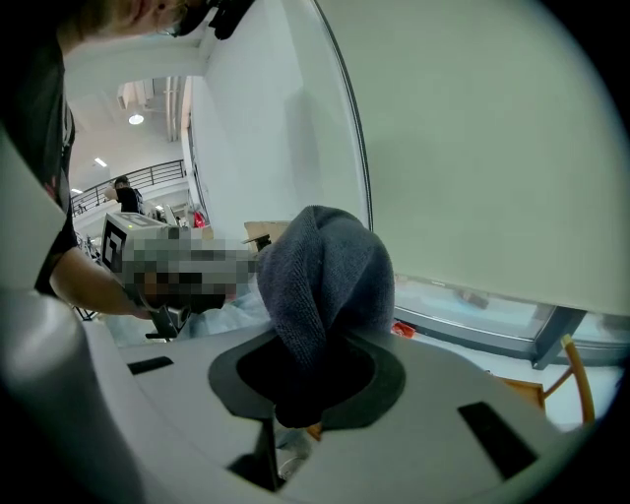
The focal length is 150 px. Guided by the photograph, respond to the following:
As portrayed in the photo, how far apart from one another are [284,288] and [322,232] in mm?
47

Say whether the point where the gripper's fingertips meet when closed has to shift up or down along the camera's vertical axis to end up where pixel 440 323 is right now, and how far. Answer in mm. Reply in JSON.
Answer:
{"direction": "down", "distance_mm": 326}

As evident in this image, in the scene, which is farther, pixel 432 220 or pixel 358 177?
pixel 358 177

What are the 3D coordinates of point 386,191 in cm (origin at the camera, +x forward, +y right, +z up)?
(45.9, 24.9, 19.3)

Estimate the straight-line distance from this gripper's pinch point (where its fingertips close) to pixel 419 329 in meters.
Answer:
0.803

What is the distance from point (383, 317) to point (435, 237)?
17.71 inches

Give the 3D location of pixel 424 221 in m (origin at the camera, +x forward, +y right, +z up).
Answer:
(0.401, 0.353, 0.081)

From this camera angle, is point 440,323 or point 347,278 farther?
point 440,323

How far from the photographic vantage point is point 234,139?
768mm

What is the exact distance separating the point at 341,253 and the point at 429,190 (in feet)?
1.496

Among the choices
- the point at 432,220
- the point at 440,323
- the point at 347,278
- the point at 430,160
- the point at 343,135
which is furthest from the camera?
the point at 440,323

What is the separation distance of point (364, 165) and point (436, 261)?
413mm

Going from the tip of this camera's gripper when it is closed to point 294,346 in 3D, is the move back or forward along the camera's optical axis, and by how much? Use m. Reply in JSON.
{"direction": "back", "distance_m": 0.036}

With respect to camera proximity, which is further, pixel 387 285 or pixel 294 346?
pixel 387 285

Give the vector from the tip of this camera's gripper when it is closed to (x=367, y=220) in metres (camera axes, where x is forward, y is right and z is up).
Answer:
(0.439, 0.216, 0.160)

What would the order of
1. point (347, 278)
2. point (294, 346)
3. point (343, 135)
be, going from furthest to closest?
point (343, 135) > point (347, 278) > point (294, 346)

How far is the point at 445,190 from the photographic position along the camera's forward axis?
12.85 inches

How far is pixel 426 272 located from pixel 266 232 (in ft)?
2.244

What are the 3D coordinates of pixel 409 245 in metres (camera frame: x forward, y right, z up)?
(0.462, 0.332, 0.007)

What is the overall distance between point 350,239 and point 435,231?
0.456m

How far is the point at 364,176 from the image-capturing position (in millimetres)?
494

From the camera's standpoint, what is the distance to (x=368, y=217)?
54.1cm

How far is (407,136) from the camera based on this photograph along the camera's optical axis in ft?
1.122

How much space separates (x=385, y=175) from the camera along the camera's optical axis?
0.441 meters

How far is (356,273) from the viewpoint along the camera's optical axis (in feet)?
0.311

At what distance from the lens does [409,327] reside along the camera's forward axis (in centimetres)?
61.5

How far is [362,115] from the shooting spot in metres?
0.402
